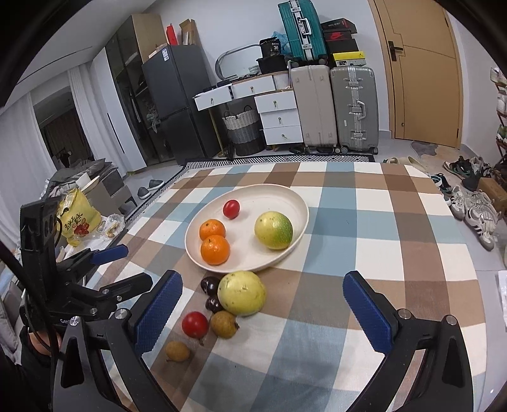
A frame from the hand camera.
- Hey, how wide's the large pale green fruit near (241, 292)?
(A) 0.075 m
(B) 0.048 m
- (B)
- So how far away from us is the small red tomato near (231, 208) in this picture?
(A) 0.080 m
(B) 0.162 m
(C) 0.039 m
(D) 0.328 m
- (D)
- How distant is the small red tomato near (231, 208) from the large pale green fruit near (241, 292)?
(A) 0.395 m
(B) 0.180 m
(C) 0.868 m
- (B)
